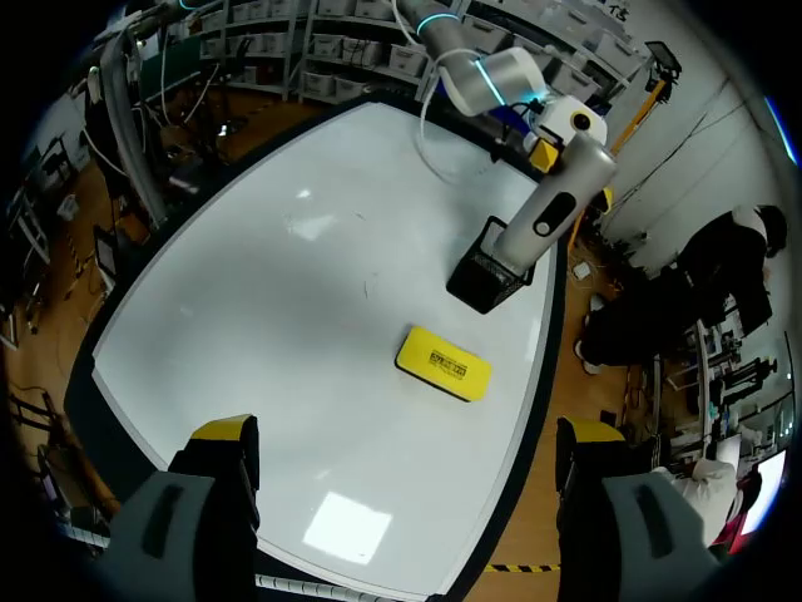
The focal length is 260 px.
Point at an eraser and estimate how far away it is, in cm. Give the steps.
Pixel: (442, 361)
Opposite edges: (434, 387), (455, 345)
Apparent span = sqrt((455 - 434)**2 + (387 - 345)**2) = 47 px
Physical span ~ 5.4 cm
Distance from the camera = focal length * physical span / apparent span = 260 * 5.4 / 47 = 29.9 cm
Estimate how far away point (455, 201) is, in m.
0.454
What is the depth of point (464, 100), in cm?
35.0
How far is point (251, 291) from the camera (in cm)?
28.8
